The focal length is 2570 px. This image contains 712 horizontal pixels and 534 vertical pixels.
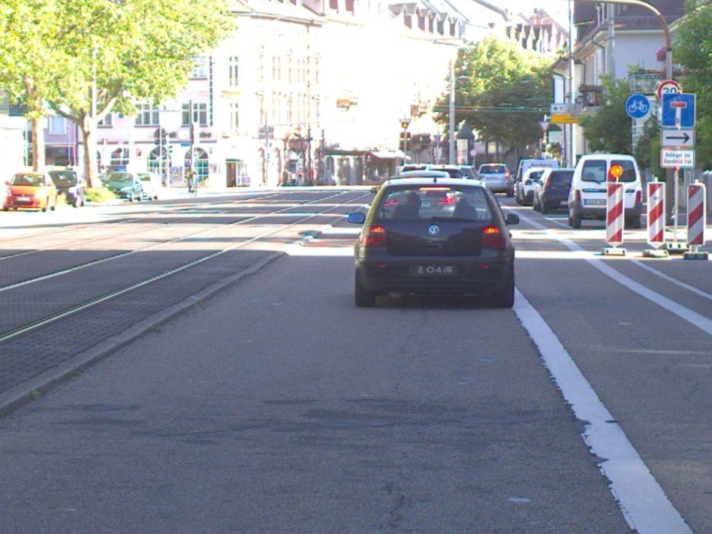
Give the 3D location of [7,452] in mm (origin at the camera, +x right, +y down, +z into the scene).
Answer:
(-1830, 964, 13618)

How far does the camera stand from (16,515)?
1120cm

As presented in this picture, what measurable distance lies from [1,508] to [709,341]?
12142mm

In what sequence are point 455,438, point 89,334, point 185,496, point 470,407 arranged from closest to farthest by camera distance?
1. point 185,496
2. point 455,438
3. point 470,407
4. point 89,334

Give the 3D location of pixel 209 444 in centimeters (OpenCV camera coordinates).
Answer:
(-80, 96, 1413)

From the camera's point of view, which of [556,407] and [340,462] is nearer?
[340,462]

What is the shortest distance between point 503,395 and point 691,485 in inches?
193

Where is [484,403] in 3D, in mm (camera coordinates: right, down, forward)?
(826, 871, 16508)

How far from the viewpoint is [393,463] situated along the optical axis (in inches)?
522

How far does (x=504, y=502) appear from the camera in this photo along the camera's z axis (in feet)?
38.7

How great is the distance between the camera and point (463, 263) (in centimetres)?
2623

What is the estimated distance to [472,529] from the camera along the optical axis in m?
10.8

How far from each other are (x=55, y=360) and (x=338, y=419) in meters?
3.80

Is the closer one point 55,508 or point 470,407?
point 55,508

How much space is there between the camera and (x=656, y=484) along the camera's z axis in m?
12.5

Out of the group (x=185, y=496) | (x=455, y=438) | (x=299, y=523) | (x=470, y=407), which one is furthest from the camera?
(x=470, y=407)

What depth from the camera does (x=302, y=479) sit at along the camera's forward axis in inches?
496

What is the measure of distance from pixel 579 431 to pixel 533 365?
462 cm

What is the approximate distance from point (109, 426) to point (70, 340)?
5.47 m

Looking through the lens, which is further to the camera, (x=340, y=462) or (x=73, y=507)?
(x=340, y=462)

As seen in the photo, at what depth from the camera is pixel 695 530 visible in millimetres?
10865

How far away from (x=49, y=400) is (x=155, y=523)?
5.28 meters

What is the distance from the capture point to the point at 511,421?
51.2 ft
